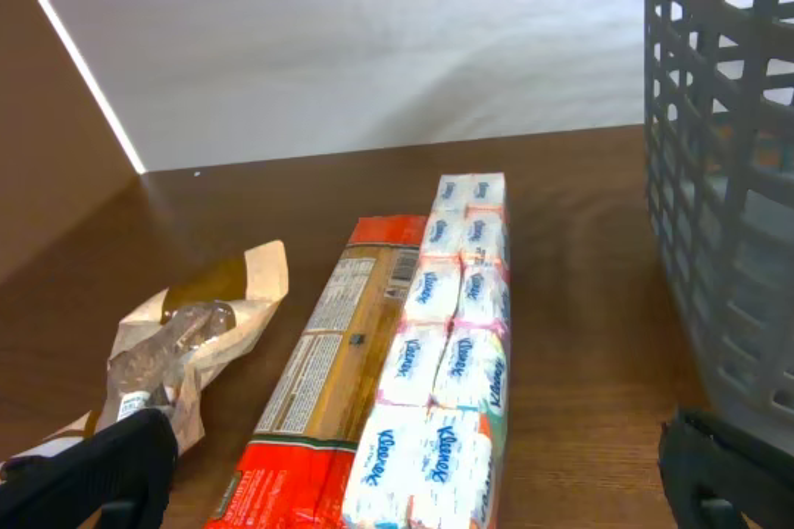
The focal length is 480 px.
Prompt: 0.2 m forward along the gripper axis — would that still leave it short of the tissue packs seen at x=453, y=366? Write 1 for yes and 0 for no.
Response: 0

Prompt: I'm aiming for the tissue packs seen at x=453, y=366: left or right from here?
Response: Right.

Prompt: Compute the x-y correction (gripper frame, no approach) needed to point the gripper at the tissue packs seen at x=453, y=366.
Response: 0.011 m to the right / 0.070 m down.

